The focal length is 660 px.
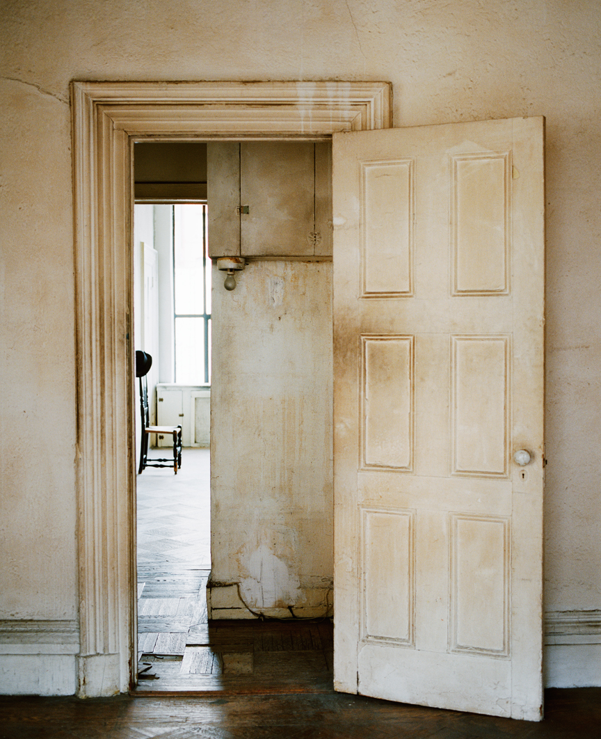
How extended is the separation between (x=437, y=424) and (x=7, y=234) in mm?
2147

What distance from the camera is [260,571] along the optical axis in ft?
13.7

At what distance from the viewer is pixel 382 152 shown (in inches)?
114

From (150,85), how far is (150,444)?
7893mm

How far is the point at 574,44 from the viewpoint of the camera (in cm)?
298

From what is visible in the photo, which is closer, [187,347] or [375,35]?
[375,35]

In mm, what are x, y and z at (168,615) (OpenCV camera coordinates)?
(-811, 1511, 4156)

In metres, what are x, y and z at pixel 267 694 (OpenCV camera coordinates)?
(-0.15, 1.49, 3.11)

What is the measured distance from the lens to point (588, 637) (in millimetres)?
3133

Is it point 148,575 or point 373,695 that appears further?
point 148,575

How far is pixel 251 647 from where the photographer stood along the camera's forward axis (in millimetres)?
3727

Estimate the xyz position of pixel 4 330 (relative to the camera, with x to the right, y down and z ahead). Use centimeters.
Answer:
(-138, -18, 310)

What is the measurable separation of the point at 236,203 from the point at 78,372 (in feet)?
5.24

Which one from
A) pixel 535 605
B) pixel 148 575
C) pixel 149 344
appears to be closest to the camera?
pixel 535 605

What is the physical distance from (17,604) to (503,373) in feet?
8.05

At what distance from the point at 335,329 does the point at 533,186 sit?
40.8 inches

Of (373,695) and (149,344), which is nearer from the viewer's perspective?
(373,695)

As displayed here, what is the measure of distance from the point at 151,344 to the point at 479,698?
8635mm

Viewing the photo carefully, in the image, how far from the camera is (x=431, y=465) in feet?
9.59

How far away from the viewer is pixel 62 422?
312 cm

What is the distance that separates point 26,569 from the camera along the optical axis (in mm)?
3144

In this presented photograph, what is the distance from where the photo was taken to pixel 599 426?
311 cm

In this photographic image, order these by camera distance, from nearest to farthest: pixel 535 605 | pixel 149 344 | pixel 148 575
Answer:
pixel 535 605 → pixel 148 575 → pixel 149 344
